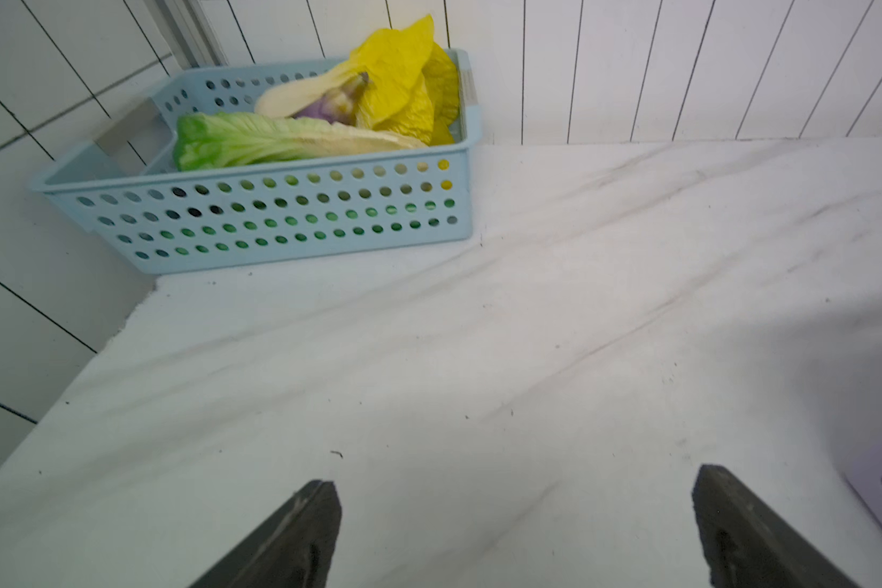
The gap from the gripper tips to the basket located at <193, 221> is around 11 inches.
